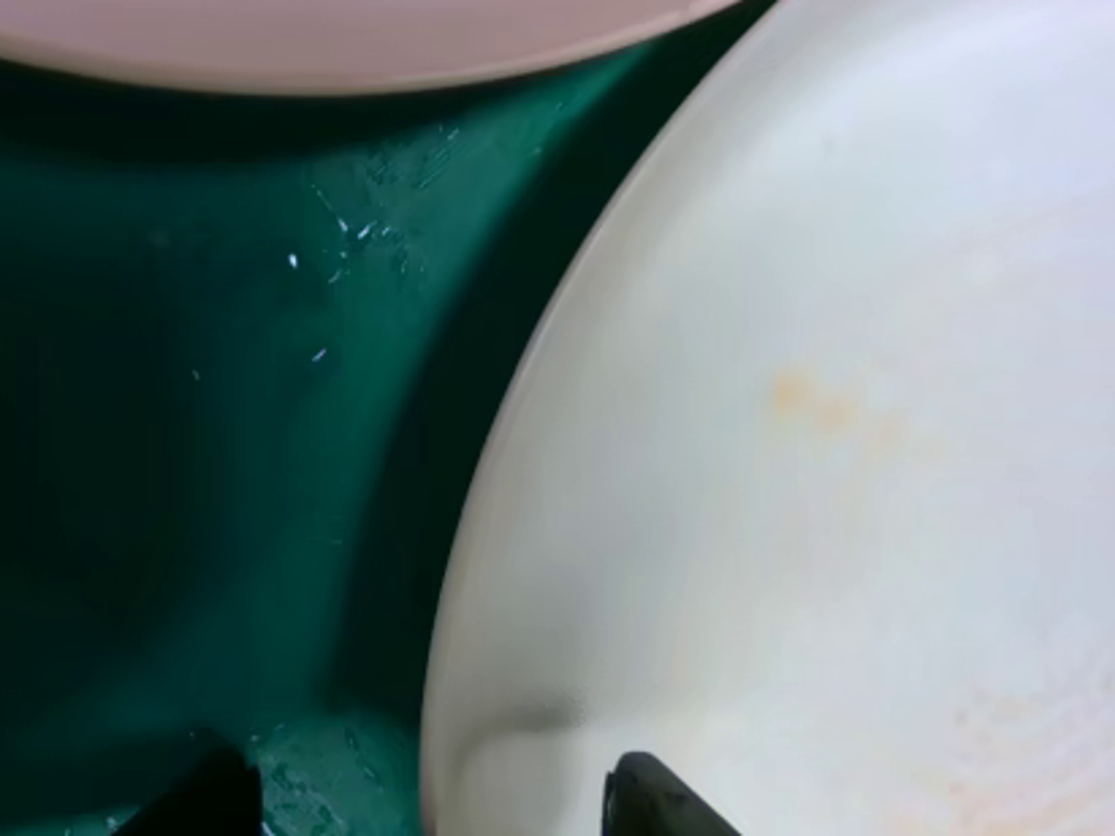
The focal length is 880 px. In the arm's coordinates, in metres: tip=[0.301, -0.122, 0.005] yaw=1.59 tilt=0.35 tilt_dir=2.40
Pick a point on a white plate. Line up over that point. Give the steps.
White plate: at (872, 555)
Spot straight below the gripper: (417, 774)
Offset right in the image: about 0.059 m
Offset up in the image: about 0.021 m
Image right, in the arm's axes = (cos(yaw), sin(yaw)) = (cos(1.59), sin(1.59)) = (-0.019, 1.000)
Image up, in the arm's axes = (-sin(yaw), cos(yaw)) = (-1.000, -0.019)
Move = offset right * image right + offset up * image up = 0.059 * (-0.019, 1.000) + 0.021 * (-1.000, -0.019) = (-0.022, 0.059) m
New position = tip + move = (0.301, -0.122) + (-0.022, 0.059) = (0.279, -0.063) m
Length of the move = sqrt((-0.022)^2 + 0.059^2) = 0.063 m
Lined up before moving (within 0.02 m)? 0.063 >= 0.02, so no
